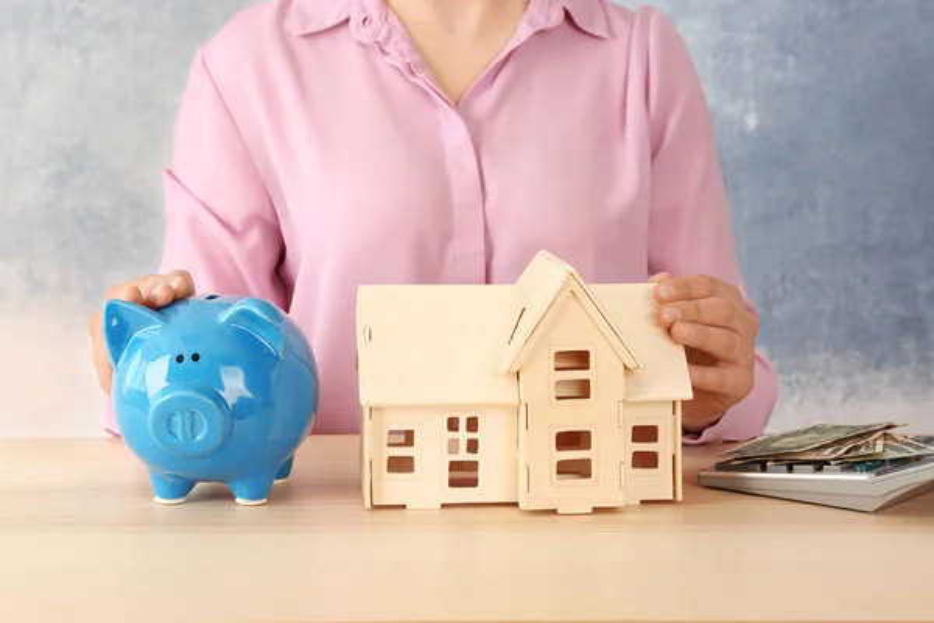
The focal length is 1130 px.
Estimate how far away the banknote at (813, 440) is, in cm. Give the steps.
Edges: (723, 457), (891, 422)
Real span ≈ 12.8 cm
Span in the image = √((891 − 723)² + (457 − 422)²) = 172 px
Depth = focal length × real span ÷ span in the image = 1130 × 12.8 ÷ 172 = 84.1 cm
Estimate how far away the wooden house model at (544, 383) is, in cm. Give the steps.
Edges: (358, 383), (690, 383)
Real span ≈ 22.8 cm
Span in the image = 690 − 358 = 332 px
Depth = focal length × real span ÷ span in the image = 1130 × 22.8 ÷ 332 = 77.6 cm
